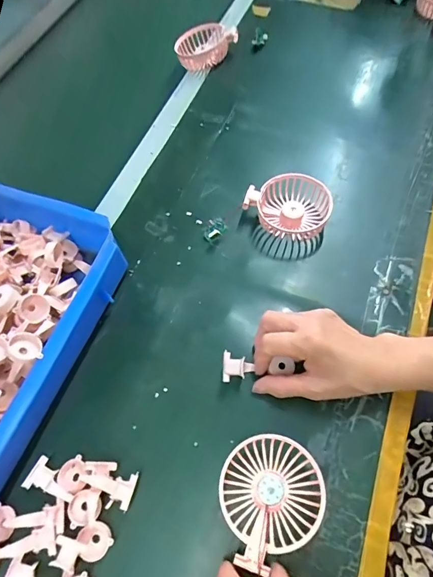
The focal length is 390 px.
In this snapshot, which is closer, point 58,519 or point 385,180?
point 58,519

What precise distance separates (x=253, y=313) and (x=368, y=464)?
187 millimetres

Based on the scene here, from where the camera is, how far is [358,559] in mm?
331

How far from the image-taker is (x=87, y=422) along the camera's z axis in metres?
0.400

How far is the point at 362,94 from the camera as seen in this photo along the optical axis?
2.015 feet

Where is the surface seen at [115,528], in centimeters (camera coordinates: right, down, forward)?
(-9.0, 21.4, 34.4)

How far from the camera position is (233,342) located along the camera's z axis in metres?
0.425

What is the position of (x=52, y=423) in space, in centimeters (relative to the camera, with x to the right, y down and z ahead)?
(-17.2, 14.1, 40.4)

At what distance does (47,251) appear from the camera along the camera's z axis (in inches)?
16.34

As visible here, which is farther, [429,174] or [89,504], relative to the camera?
[429,174]

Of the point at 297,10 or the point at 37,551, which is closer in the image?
the point at 37,551

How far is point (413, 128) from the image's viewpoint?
56.1cm

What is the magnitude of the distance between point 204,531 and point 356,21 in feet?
2.678

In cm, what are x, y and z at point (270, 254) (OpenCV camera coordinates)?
(6.9, -4.4, 49.4)

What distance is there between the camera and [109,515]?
34.9 centimetres

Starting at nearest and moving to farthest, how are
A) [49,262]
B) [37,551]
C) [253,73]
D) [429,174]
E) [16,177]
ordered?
1. [37,551]
2. [49,262]
3. [429,174]
4. [253,73]
5. [16,177]

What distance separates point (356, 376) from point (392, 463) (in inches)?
3.65

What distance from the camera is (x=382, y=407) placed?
38.8 cm

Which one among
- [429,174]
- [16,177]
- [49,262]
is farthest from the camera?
[16,177]

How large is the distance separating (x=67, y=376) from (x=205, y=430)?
164mm

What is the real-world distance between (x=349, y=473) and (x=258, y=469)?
0.086 m

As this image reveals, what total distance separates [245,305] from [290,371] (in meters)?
0.093

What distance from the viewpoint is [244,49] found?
64.7 cm
